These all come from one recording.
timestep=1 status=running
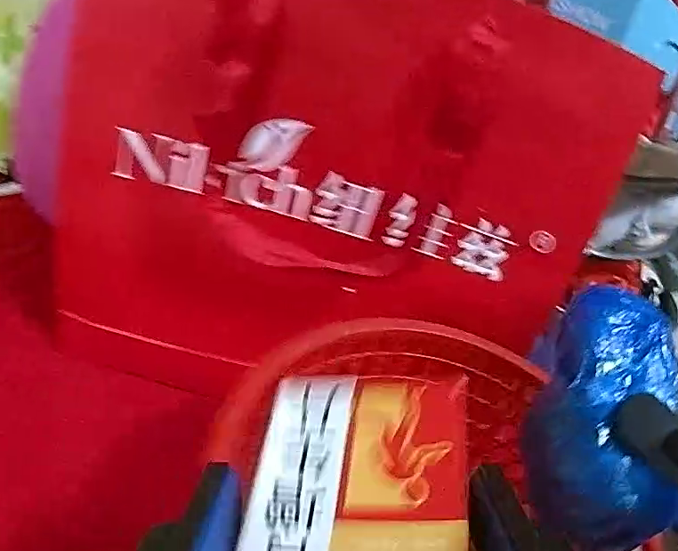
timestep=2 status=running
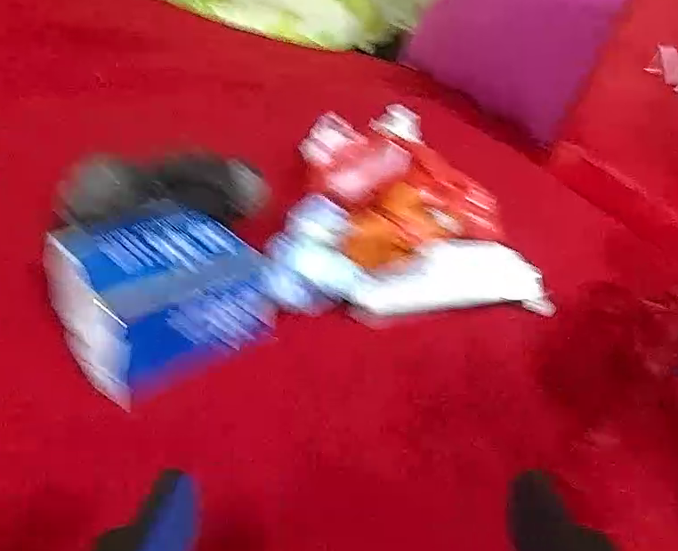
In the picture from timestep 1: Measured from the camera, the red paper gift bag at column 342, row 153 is 31.0 cm away.
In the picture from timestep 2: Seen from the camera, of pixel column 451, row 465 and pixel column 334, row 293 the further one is pixel column 334, row 293.
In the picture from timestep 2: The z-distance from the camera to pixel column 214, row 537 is 16.5 cm.
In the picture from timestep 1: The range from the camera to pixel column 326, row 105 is 29.6 cm.
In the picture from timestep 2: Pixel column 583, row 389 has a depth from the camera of 27.7 cm.
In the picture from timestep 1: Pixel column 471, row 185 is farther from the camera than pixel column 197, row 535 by 22.7 cm.
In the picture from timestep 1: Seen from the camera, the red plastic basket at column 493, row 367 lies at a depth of 31.7 cm.
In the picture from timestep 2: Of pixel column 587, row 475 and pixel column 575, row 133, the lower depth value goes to pixel column 587, row 475.
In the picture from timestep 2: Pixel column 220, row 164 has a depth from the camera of 28.1 cm.
